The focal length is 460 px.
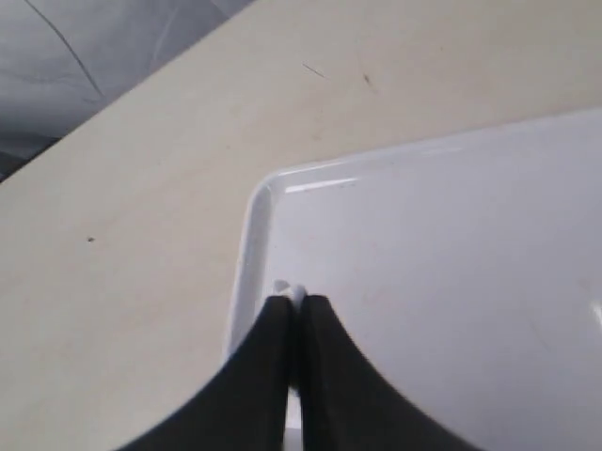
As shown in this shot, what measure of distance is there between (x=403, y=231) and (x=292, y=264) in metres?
0.08

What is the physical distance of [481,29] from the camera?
0.32 metres

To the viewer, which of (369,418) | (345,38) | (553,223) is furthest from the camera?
(345,38)

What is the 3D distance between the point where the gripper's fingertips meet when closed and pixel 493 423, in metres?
0.16

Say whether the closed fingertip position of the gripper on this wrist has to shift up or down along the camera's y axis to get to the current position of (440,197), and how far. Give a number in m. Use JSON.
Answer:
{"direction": "up", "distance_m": 0.037}

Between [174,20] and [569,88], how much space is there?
54.5 cm

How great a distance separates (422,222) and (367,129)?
91 mm

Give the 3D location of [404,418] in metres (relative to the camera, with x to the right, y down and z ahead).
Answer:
(0.015, 0.031, 0.067)

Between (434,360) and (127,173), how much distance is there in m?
0.37

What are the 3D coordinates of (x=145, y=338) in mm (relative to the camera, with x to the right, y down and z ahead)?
(-126, 108, 380)

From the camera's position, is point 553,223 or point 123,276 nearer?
point 553,223

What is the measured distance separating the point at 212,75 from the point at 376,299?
309mm

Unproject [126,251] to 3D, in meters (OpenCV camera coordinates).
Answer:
(-0.164, 0.043, 0.441)

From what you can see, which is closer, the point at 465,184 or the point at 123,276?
the point at 465,184

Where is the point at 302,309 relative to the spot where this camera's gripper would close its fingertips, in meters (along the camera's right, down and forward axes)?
(0.001, -0.008, -0.013)

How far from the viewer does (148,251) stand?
42.3 cm

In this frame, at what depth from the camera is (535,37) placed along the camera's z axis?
0.972 ft

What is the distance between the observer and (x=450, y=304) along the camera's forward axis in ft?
0.84

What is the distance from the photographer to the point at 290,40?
17.03 inches

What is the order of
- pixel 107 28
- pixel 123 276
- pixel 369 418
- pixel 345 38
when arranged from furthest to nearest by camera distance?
pixel 107 28, pixel 123 276, pixel 345 38, pixel 369 418

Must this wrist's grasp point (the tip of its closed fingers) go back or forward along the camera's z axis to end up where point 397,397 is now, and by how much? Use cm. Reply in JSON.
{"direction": "back", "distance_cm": 4.6}

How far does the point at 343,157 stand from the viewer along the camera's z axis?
33.4 centimetres

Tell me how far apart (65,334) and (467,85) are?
0.41 m

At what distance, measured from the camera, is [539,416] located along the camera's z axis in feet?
0.71

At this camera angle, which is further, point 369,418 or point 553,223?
point 553,223

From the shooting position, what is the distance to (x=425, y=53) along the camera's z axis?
1.114 feet

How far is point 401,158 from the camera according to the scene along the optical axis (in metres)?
0.31
